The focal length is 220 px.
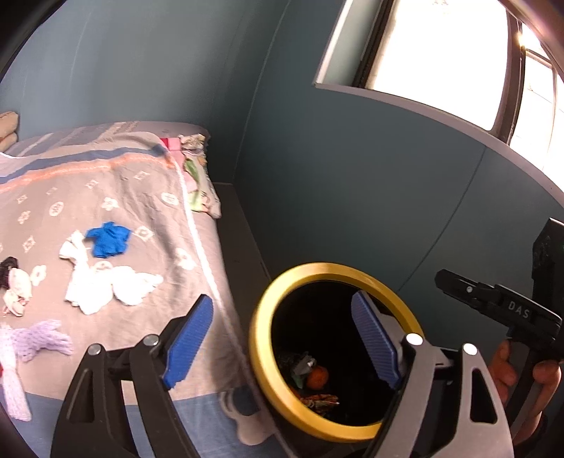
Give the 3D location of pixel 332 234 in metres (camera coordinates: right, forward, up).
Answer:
(0.155, 0.649, 0.017)

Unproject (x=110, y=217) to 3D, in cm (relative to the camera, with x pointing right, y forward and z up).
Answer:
(-36.5, 35.2, 4.7)

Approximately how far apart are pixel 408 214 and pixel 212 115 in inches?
57.69

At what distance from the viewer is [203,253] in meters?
0.386

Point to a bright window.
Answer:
(437,56)

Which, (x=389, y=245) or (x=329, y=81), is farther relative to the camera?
(x=329, y=81)

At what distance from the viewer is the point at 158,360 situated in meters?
0.065

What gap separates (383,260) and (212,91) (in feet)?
4.904

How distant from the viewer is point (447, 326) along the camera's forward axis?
31.2 centimetres

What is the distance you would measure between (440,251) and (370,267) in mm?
195

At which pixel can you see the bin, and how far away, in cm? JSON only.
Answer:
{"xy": [262, 352], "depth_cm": 19.9}

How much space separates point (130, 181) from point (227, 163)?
1268 millimetres

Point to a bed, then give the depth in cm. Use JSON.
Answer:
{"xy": [140, 197], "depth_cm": 41.2}

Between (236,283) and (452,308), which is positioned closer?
(452,308)

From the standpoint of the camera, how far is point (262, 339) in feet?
0.696

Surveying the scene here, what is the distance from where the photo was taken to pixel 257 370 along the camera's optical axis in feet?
0.620

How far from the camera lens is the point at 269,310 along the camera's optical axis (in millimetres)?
247

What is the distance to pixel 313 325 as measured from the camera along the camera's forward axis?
38.1 centimetres

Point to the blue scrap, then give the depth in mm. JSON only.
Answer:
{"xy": [107, 240], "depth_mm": 290}

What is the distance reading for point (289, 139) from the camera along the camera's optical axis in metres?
0.878

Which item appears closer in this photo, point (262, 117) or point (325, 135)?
point (325, 135)
